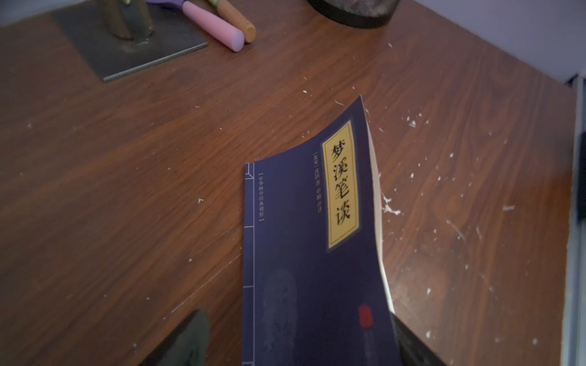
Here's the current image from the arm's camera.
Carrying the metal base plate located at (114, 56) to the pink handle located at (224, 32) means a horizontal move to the right in the frame.
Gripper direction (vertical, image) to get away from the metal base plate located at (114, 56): down.
